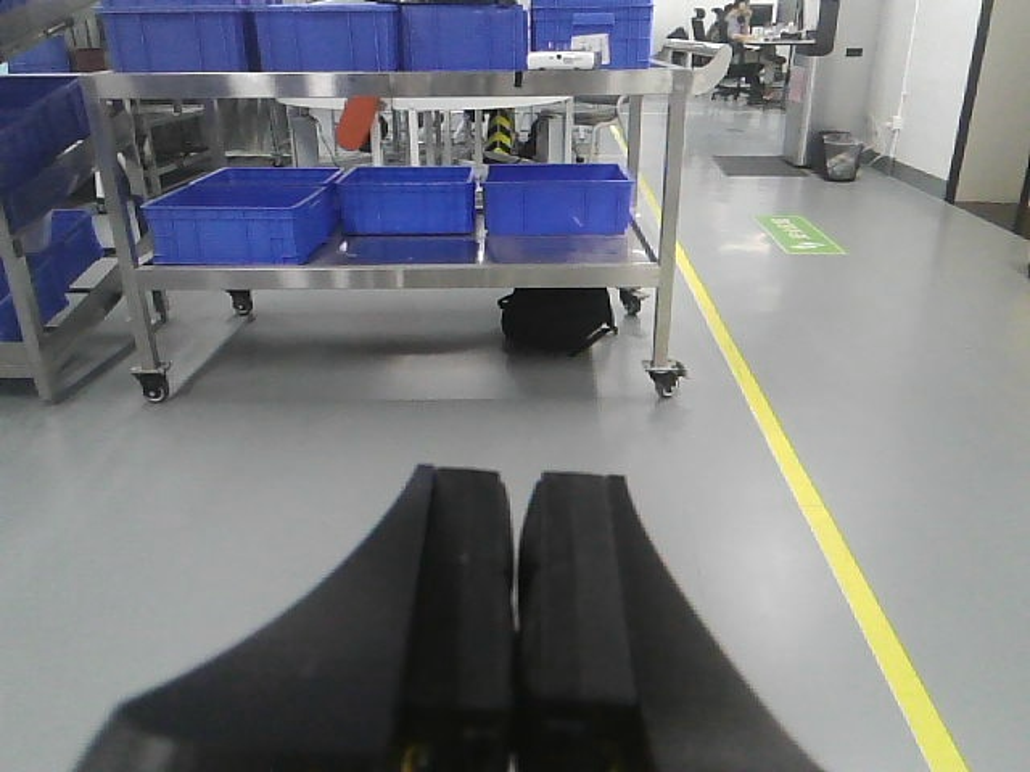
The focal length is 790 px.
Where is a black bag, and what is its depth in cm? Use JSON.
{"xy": [556, 319], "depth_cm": 248.2}
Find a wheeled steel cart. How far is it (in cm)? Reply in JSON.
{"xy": [388, 279], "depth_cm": 210.8}
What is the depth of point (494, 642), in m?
0.081
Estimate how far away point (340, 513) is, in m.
1.718
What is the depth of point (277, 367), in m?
2.459
